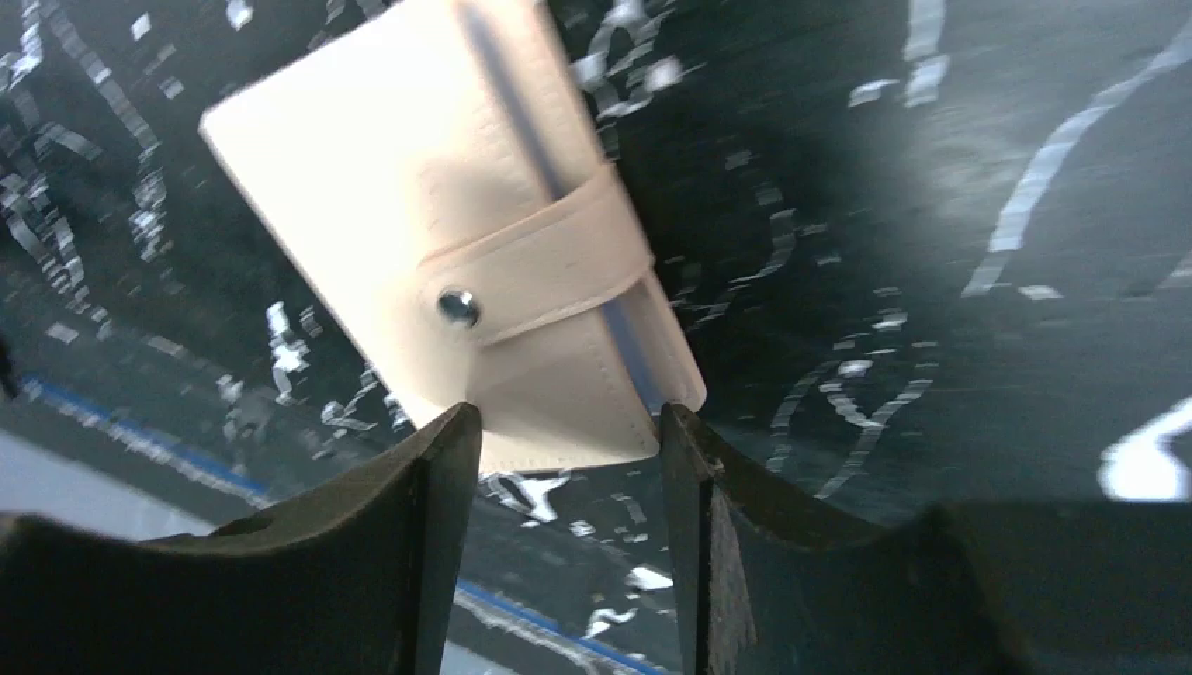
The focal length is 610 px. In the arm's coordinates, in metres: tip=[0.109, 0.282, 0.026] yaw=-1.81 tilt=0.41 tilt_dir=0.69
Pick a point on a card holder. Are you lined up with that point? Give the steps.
Card holder: pixel (408, 151)
Spot straight below the gripper: (565, 415)
Error right in the image ~ -0.025 m
Error up in the image ~ 0.066 m
Image right, in the arm's axes = (cos(yaw), sin(yaw)) = (cos(-1.81), sin(-1.81)) = (-0.237, -0.972)
Image up, in the arm's axes = (-sin(yaw), cos(yaw)) = (0.972, -0.237)
Move = error right * image right + error up * image up = -0.025 * (-0.237, -0.972) + 0.066 * (0.972, -0.237) = (0.070, 0.009) m
Target = tip + move = (0.109, 0.282) + (0.070, 0.009) = (0.179, 0.291) m
Length of the move = sqrt(0.070**2 + 0.009**2) = 0.071 m
Lined up (within 0.02 m)? 0.071 >= 0.02, so no
